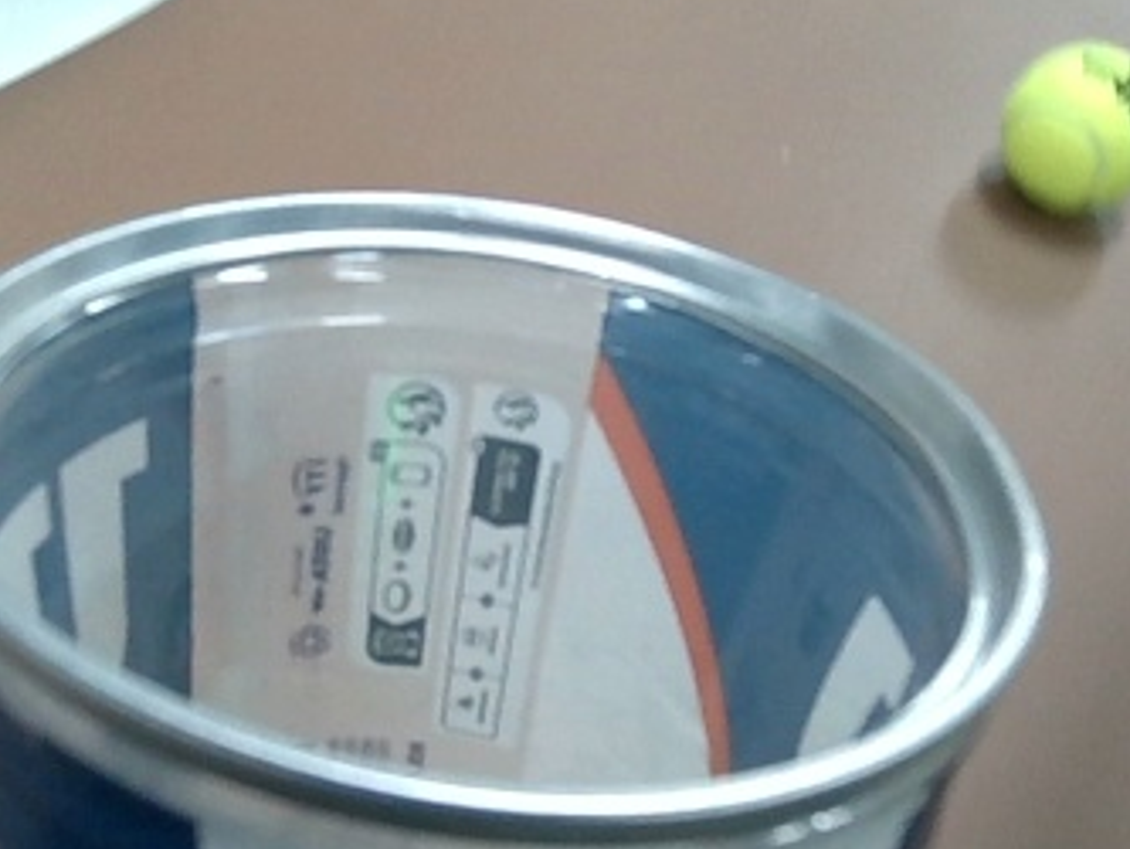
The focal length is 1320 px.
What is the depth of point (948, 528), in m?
0.139
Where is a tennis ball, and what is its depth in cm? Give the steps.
Position in the image: (1084, 130)
Endpoints: (1084, 42), (1084, 212)
Size in the image = 212 − 42 = 170 px
Physical size ≈ 7.2 cm
Distance = focal length × physical size ÷ size in the image = 1320 × 7.2 ÷ 170 = 55.9 cm
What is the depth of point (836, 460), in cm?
14.9
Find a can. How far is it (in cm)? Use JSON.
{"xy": [480, 619], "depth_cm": 16.9}
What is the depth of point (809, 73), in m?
0.630
